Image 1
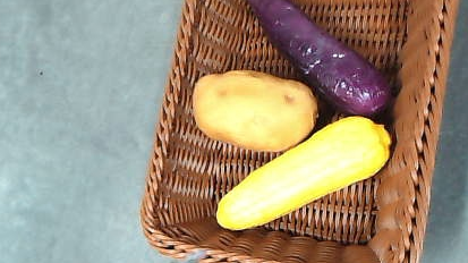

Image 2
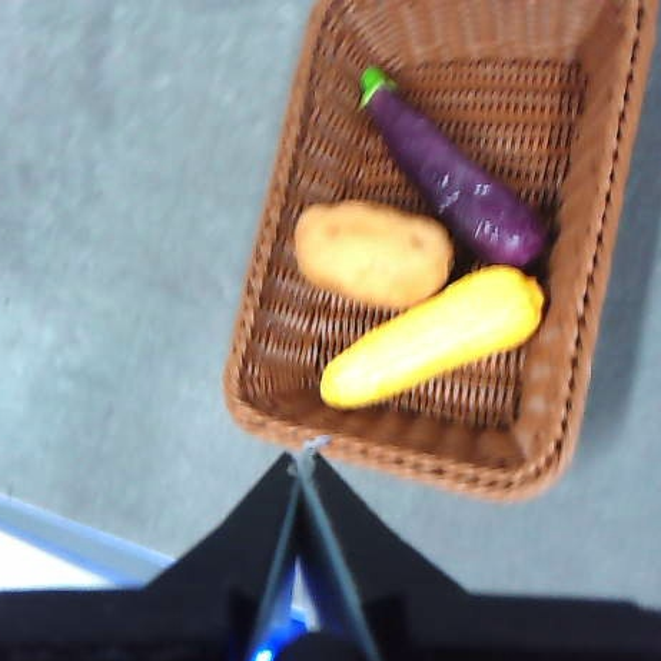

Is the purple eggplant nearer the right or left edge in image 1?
right
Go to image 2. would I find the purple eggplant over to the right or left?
right
